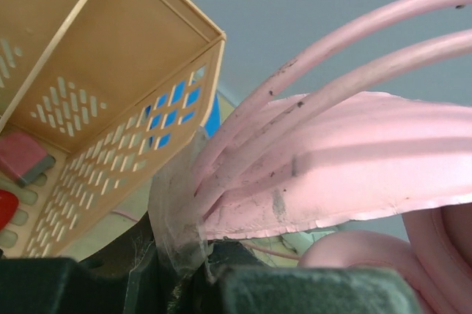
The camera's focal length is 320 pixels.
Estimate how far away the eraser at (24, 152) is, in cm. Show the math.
Real size: about 4.5 cm
Edge pixels: (5, 173), (36, 141)
Apparent size = sqrt((36 - 5)^2 + (173 - 141)^2) = 45 px
Depth = focal length * real size / apparent size = 320 * 4.5 / 45 = 32.0 cm
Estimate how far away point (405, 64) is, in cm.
7.4
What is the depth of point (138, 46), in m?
0.229
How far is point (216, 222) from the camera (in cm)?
8.7
